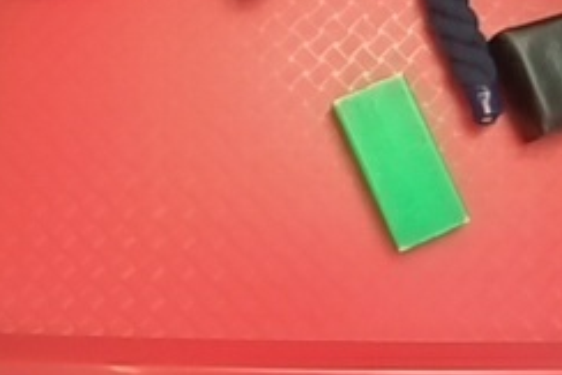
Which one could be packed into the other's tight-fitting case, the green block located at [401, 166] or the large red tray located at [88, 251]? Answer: the green block
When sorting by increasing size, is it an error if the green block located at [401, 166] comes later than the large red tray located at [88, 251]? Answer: yes
